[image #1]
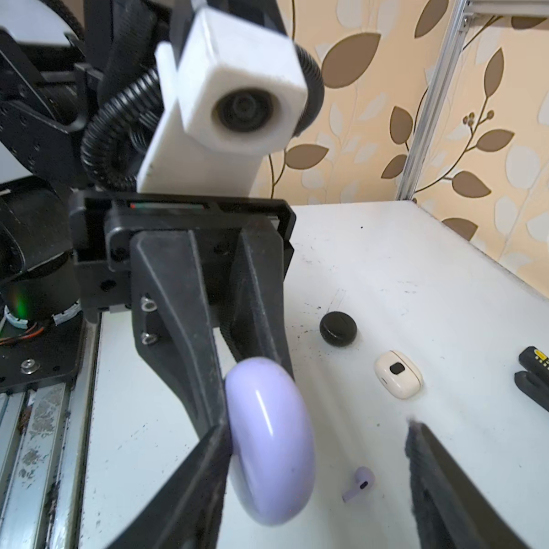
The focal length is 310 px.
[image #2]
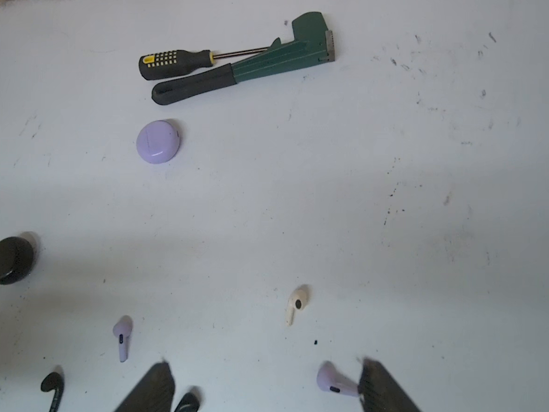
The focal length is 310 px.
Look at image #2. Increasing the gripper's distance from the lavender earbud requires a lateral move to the right.
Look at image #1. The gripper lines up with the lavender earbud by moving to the right.
